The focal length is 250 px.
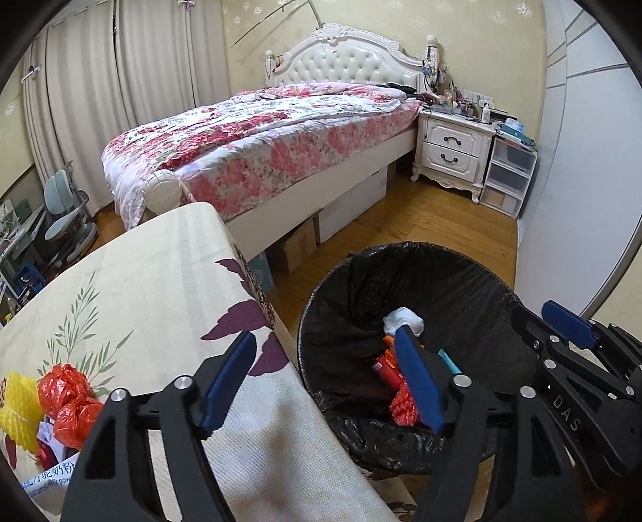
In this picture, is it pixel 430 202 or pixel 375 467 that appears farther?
pixel 430 202

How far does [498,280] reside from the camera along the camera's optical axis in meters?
0.258

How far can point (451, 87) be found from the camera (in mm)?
1307

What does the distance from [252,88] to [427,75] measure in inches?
86.69

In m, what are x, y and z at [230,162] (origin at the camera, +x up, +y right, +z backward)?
(0.280, -0.241, -0.566)

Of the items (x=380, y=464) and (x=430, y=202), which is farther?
(x=430, y=202)

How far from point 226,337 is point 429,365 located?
0.131 m

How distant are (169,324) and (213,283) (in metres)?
0.052

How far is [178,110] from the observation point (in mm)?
2019

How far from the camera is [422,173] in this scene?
5.276 feet

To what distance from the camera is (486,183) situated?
1.357 m

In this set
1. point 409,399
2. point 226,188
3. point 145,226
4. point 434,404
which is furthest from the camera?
point 226,188

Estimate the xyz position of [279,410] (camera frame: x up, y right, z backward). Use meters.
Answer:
(-0.080, -0.025, -0.124)

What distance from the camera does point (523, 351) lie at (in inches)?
7.88

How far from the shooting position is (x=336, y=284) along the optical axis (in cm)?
29.4

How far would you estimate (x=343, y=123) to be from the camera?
0.843 meters

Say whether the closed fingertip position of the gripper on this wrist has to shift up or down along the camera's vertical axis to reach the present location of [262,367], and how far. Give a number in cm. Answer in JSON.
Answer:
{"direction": "down", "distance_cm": 2.6}

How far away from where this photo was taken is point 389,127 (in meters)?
1.133

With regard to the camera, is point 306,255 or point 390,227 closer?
point 306,255

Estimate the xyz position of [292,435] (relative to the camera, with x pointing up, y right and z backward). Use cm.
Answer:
(-9.1, -1.7, -11.3)

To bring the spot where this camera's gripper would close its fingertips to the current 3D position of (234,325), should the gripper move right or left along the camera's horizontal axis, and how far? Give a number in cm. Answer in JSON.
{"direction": "left", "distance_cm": 6.3}

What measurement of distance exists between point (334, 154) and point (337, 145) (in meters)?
0.037

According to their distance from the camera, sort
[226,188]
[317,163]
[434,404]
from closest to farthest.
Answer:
1. [434,404]
2. [226,188]
3. [317,163]

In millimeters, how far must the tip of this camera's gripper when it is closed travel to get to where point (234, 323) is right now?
72

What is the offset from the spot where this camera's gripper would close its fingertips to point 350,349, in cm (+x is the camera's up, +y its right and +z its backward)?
(-6.2, 3.5, -16.0)

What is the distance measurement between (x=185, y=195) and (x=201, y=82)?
111.15 inches

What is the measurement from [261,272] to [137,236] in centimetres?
65.8
